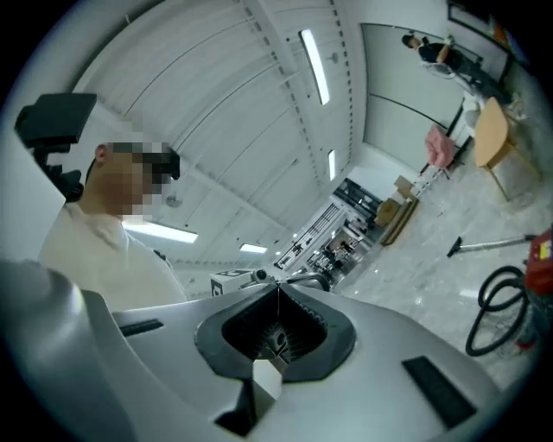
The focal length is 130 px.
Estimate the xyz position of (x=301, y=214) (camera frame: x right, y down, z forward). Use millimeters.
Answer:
(901, -278, 4747)

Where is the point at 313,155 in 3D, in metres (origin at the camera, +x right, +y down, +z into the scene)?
(0.874, -1.620, 2.948)

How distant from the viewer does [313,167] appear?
330.1cm

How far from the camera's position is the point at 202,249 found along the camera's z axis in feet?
8.455

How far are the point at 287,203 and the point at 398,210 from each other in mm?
4268

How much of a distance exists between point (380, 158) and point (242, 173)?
444.0 centimetres

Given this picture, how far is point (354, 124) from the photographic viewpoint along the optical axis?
3.047 meters

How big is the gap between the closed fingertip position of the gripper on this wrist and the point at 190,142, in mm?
1882

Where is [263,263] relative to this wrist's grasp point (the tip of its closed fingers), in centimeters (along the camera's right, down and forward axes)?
(-51.4, 147.5, 457.1)

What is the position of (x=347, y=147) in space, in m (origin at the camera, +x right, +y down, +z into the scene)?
(2.354, -2.511, 3.742)

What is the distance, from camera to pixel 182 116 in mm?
1027

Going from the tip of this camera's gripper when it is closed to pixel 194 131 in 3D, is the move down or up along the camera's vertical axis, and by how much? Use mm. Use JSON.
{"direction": "up", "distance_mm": 1136}

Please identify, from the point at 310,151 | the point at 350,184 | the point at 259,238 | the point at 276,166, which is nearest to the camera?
the point at 276,166

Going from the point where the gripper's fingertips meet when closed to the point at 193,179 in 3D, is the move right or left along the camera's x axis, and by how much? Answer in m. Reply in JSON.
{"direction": "left", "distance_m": 1.155}

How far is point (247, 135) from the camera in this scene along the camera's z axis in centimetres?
172.0

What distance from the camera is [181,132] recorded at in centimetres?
113.5

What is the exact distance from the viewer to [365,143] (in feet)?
11.535

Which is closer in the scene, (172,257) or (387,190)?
(172,257)

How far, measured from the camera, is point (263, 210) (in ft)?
10.241

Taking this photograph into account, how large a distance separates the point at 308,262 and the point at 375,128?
5054 millimetres

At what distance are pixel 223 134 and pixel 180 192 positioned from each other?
3.303ft

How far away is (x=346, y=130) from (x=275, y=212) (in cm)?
322.6

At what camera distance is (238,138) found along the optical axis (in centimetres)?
167.0

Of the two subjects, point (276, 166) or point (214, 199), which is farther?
point (276, 166)

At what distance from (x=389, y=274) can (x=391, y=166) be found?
353.6 cm

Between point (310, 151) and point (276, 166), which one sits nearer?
point (276, 166)

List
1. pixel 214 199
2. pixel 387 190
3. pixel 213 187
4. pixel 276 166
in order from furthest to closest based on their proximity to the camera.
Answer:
pixel 387 190 > pixel 276 166 > pixel 214 199 > pixel 213 187
